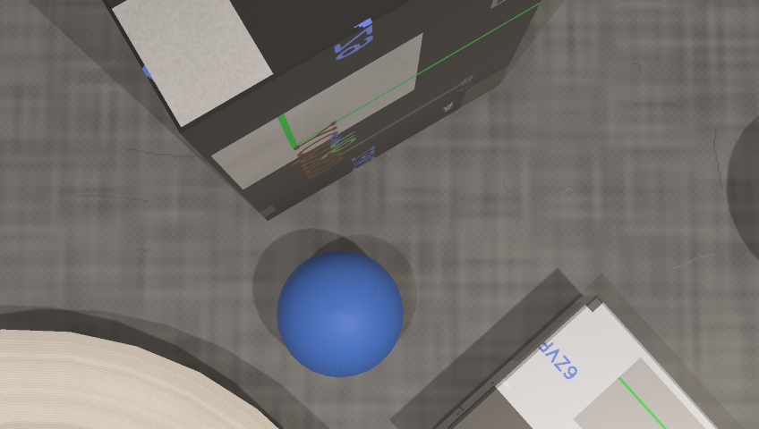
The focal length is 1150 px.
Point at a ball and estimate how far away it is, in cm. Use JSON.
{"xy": [339, 314], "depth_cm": 34.0}
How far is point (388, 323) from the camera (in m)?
0.348
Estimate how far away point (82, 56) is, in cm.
38.9
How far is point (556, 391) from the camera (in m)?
0.349
